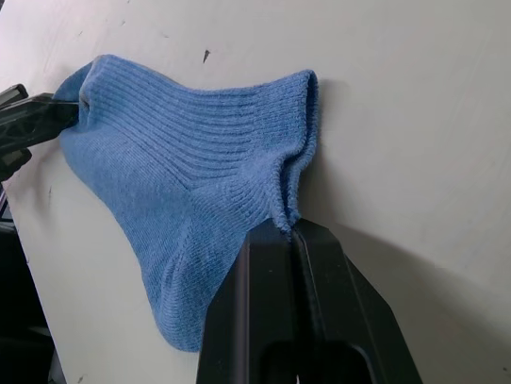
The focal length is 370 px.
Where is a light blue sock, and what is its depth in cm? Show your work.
Location: (189, 166)
Opposite edges: (169, 341), (188, 89)
Size in the image = √((188 - 169)² + (341 - 89)²) = 253 px
True size ≈ 10.1 cm
Distance = focal length · true size / size in the image = 370 · 10.1 / 253 = 14.8 cm
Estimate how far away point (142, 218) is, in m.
0.155
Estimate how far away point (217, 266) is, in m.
0.115
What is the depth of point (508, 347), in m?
0.071
